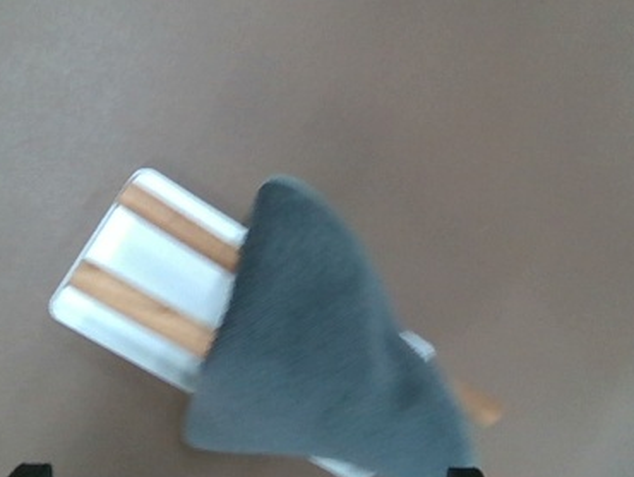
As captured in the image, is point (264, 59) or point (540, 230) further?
point (540, 230)

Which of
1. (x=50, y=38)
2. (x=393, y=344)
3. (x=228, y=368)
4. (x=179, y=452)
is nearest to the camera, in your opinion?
(x=228, y=368)

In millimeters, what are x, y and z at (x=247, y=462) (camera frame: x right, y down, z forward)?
(-45, 144, 429)

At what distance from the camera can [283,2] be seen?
434 millimetres

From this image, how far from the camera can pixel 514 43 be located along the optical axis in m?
0.494

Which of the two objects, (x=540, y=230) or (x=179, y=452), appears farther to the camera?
(x=540, y=230)

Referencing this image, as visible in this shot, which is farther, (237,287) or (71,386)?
(71,386)

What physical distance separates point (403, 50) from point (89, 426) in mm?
321

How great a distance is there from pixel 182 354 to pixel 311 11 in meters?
0.239

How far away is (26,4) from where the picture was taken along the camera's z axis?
0.382m

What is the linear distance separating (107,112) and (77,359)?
0.150 meters

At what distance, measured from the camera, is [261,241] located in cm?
31.8

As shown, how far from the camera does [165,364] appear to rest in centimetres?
41.0

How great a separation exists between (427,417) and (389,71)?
242 mm

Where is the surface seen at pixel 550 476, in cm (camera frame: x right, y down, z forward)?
(17.6, 17.9, 50.8)

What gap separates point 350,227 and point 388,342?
12.3cm

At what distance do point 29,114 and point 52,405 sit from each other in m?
0.173

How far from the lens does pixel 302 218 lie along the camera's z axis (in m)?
0.325

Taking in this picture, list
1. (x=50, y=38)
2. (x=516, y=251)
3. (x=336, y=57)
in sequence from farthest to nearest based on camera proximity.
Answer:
(x=516, y=251) > (x=336, y=57) > (x=50, y=38)

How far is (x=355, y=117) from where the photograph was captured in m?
0.452

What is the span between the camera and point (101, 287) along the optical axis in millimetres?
377

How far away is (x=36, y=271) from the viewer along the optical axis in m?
0.385

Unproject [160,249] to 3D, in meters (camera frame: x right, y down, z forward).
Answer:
(-0.097, 0.007, 0.408)
